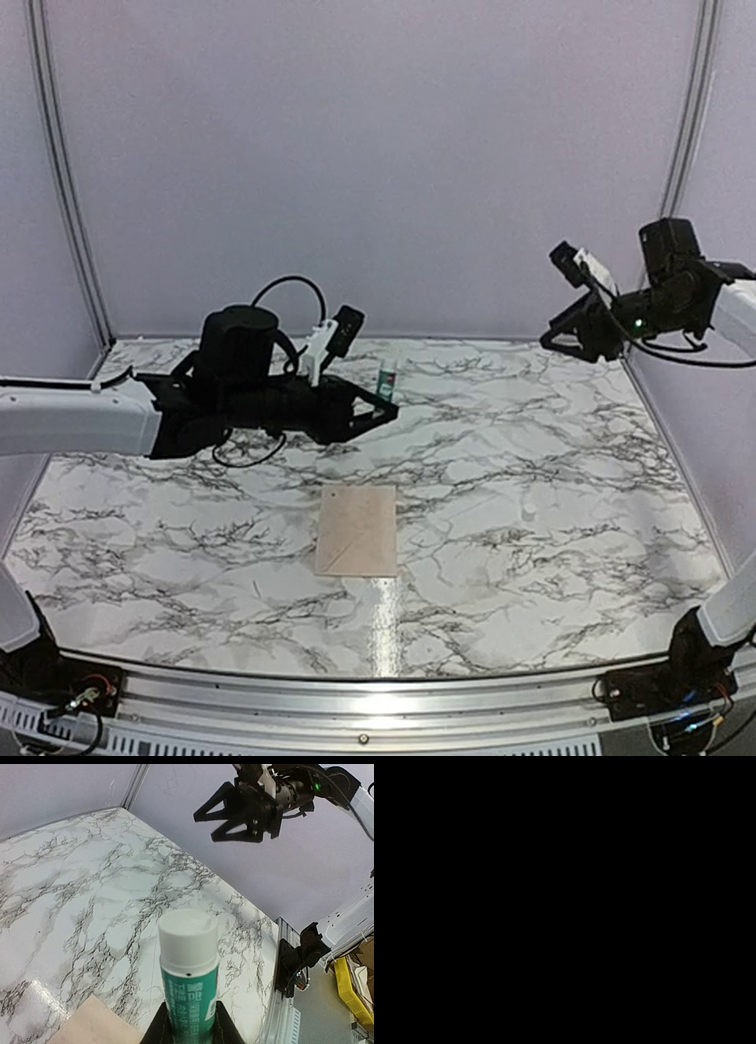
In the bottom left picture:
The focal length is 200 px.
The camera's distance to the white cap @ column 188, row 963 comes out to 5.2 cm.
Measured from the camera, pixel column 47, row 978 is 21.8 cm away.
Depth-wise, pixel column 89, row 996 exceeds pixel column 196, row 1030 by 17.3 cm.
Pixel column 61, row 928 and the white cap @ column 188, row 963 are 30.9 cm apart.
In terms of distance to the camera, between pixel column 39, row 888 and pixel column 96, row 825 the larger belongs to pixel column 96, row 825.
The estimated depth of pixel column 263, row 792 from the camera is 23.4 cm.
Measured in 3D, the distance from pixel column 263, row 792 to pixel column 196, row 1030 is 28.7 cm.
